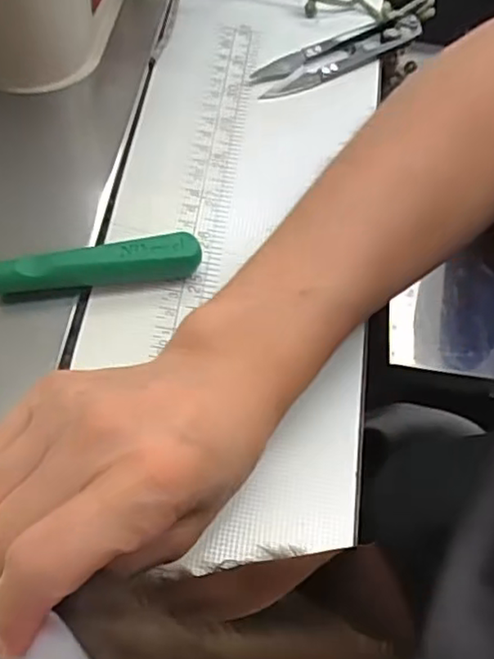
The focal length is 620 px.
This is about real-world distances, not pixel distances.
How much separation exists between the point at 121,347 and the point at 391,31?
247 millimetres

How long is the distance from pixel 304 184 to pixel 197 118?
0.068 meters

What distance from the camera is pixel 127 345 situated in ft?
0.849

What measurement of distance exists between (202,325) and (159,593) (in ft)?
0.311

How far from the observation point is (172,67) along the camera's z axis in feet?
1.168

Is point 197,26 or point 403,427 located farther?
point 403,427

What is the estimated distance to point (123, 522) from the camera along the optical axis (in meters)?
0.148

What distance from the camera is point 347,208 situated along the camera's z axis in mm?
252

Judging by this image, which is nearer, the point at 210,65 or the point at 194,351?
the point at 194,351

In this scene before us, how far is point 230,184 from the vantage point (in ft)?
1.039

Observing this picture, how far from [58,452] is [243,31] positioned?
0.973 feet

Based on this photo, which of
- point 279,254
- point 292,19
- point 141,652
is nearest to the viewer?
point 141,652

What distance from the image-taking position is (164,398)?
0.184 m

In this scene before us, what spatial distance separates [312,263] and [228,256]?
0.063 m

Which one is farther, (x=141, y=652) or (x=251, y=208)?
(x=251, y=208)

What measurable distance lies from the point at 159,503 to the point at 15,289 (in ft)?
0.460

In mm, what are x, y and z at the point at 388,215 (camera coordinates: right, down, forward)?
(49, -39, 247)

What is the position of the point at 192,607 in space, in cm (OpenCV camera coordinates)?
(-1.6, 8.2, 17.0)

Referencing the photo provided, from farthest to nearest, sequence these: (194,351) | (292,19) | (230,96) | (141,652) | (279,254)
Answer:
1. (292,19)
2. (230,96)
3. (279,254)
4. (194,351)
5. (141,652)

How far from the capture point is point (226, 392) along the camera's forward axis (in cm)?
20.2

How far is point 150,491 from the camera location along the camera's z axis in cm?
15.2

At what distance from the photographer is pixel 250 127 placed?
0.343 m

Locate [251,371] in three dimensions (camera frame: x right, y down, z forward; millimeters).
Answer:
(1, 15, 214)
